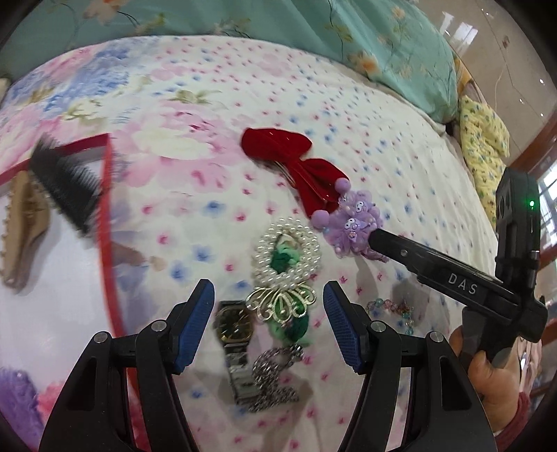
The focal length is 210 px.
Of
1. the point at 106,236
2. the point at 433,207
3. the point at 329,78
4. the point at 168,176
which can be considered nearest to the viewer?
the point at 106,236

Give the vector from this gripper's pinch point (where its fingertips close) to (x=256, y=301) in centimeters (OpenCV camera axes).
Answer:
(-0.9, 2.2, 3.0)

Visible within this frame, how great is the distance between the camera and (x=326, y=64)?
0.35 metres

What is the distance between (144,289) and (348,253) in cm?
17.4

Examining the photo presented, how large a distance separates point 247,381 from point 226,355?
2.6cm

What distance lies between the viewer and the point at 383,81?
0.41 meters

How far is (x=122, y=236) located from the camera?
0.14 meters

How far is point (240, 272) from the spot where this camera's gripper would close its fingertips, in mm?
44

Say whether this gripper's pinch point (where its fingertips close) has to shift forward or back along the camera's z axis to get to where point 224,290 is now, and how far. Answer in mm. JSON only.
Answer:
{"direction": "forward", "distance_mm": 29}

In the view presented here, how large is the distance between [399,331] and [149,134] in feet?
1.05

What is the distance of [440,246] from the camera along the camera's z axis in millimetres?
221

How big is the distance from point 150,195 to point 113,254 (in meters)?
0.06

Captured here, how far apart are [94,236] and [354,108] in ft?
1.39

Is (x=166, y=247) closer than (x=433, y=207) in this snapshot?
Yes

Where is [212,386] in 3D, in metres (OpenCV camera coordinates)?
(-0.041, 0.116, 0.122)

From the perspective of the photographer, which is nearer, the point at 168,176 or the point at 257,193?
the point at 168,176

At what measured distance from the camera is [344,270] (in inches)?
7.11

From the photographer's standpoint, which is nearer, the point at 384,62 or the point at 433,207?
the point at 433,207

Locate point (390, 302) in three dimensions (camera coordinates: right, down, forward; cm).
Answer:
(11.4, 7.0, 17.0)

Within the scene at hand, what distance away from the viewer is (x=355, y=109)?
329mm

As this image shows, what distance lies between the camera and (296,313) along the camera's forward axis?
0.502 feet

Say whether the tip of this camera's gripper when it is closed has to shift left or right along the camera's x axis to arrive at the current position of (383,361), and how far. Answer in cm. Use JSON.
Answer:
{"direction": "right", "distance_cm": 3.9}

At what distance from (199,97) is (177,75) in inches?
2.66

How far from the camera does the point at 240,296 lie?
0.533ft

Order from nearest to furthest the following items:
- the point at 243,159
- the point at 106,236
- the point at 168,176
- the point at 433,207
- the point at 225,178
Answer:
the point at 106,236 < the point at 168,176 < the point at 225,178 < the point at 243,159 < the point at 433,207

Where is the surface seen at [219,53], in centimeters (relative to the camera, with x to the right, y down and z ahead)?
(-8.3, -30.0, 27.0)

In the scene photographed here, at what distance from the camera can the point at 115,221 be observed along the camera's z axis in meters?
0.14
